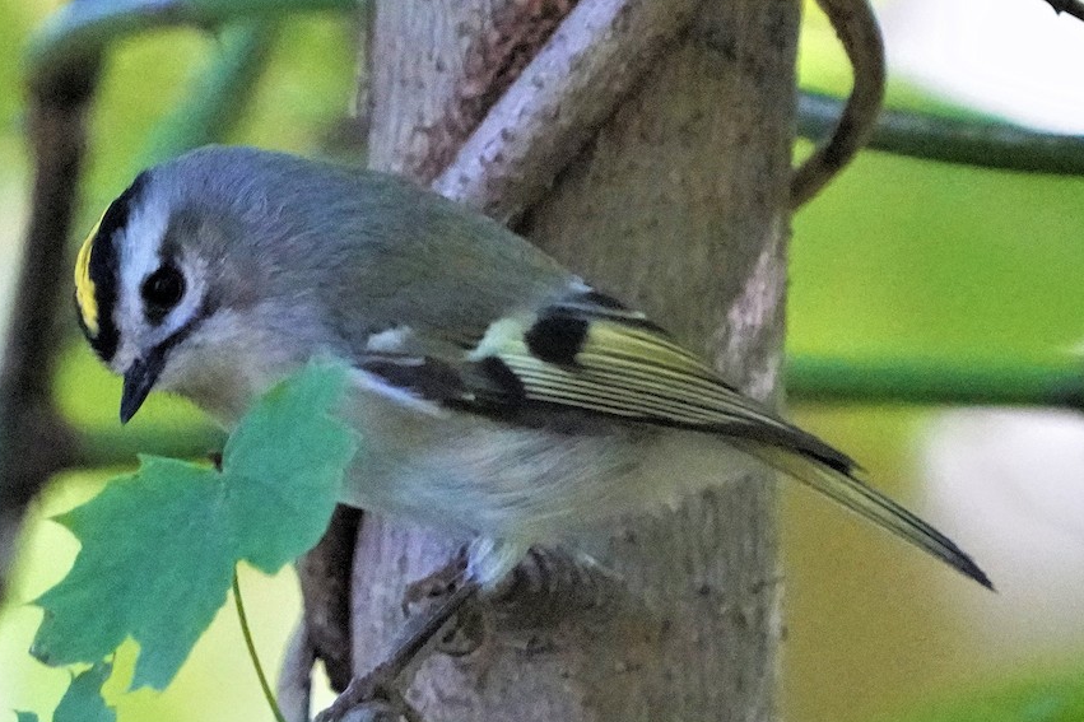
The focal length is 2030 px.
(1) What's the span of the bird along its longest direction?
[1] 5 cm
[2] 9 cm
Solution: 2
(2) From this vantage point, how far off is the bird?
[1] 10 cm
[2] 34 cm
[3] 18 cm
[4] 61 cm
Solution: 3
